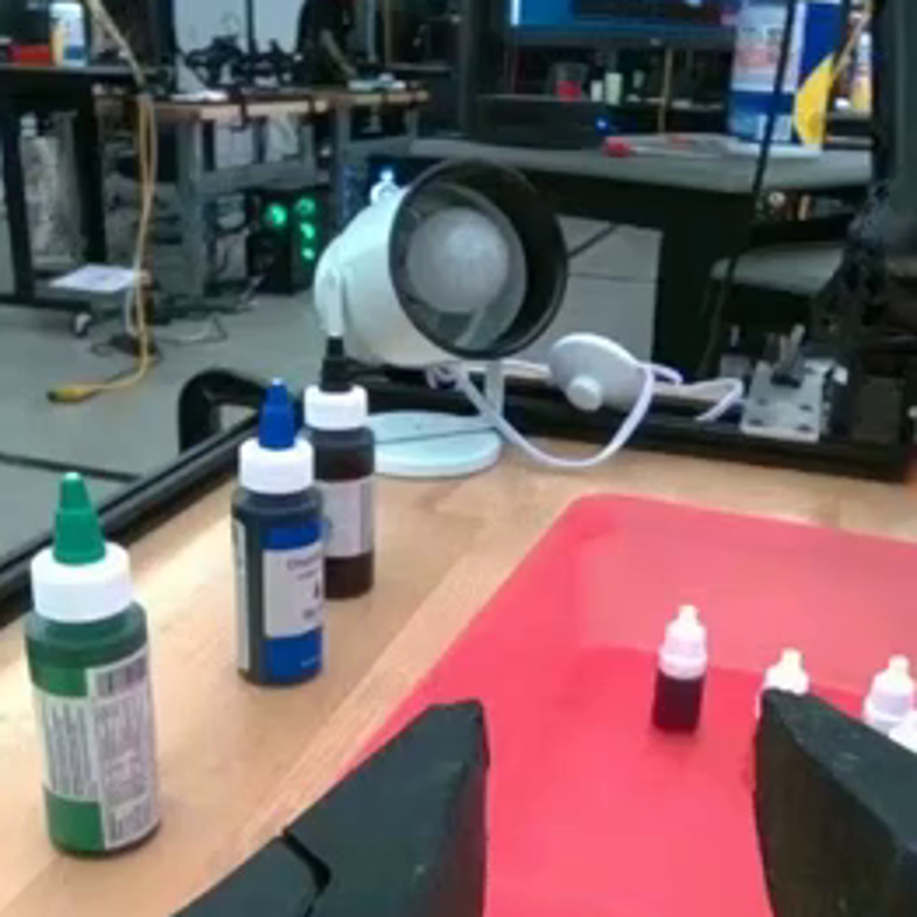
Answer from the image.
### Is the green-capped bottle's width under 8 cm? Write 1 for yes and 0 for no.
1

### Okay, and how long is the green-capped bottle? Roughly is fine. Tell me briefly.
Physically, the green-capped bottle is about 12 cm in length.

### Depth of the green-capped bottle from the viewer? Roughly is fine. Tell me briefly.
Seen from the camera, the green-capped bottle lies at a depth of 32 cm.

